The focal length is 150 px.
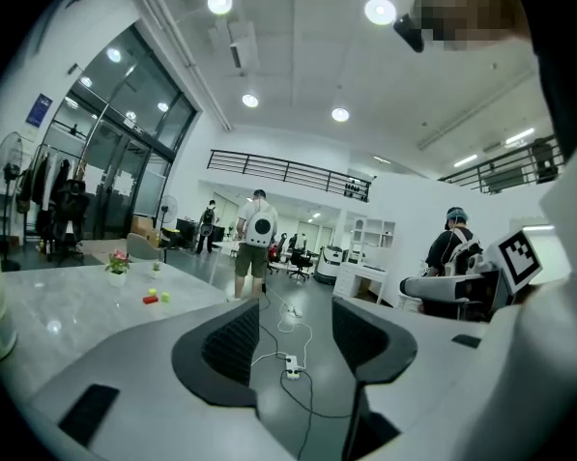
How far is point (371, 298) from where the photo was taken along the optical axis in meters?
3.200

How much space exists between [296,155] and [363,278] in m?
4.753

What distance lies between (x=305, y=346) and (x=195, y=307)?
52.12 inches

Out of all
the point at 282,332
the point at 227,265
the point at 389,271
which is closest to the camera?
the point at 282,332

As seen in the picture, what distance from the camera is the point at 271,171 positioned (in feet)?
16.544

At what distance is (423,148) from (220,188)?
863.7cm

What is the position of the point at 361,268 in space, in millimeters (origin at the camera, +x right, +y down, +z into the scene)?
(1559, 812, 2842)

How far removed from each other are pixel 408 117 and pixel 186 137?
7571 mm

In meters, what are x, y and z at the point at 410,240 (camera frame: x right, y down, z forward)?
(2.660, 0.217, 2.602)

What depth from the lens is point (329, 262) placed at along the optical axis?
154.04 inches

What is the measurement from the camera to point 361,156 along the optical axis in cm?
508.1

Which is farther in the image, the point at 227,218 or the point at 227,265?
the point at 227,218

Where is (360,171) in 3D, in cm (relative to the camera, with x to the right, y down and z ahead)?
(317.8, -265.8, 583.2)

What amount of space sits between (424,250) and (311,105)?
18.701 ft

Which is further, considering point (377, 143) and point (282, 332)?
point (377, 143)

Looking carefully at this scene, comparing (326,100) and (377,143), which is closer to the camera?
(326,100)

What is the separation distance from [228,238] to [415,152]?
32.063ft

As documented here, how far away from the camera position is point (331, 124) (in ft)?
15.134

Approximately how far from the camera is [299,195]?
486.6 cm

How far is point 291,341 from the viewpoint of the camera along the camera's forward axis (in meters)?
1.371

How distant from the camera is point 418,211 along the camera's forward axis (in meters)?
2.539

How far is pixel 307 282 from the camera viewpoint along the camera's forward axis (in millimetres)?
3713

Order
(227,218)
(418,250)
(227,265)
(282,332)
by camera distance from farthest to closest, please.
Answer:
(227,218)
(227,265)
(418,250)
(282,332)
